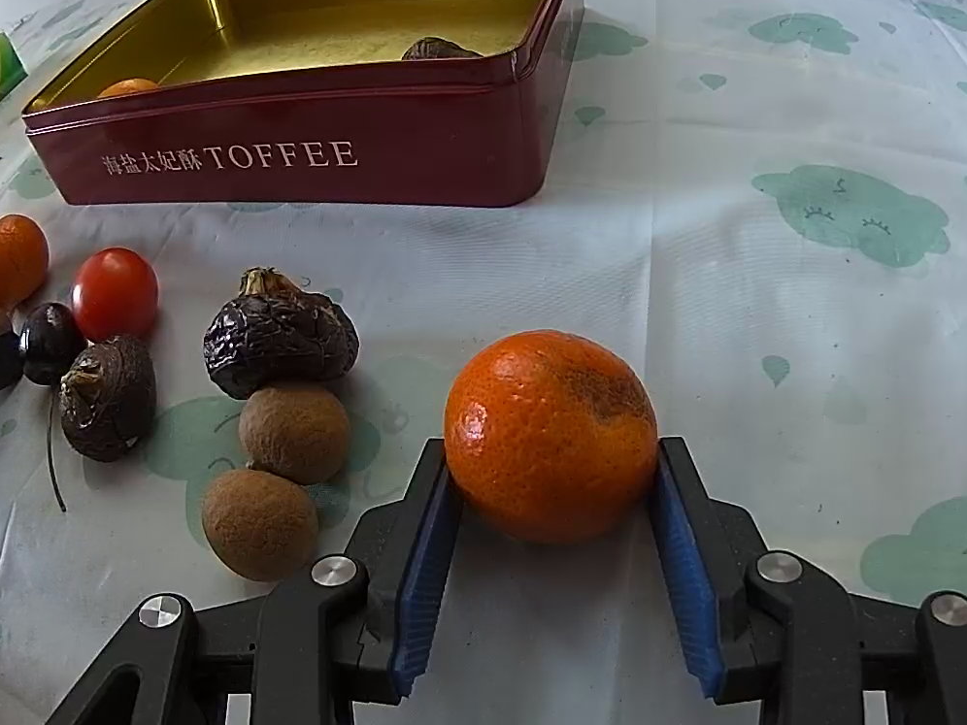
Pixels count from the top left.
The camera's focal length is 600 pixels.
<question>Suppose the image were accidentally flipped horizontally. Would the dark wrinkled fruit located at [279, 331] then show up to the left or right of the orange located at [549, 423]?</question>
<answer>Right</answer>
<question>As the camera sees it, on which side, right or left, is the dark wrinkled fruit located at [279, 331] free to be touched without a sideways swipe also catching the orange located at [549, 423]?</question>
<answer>Left</answer>
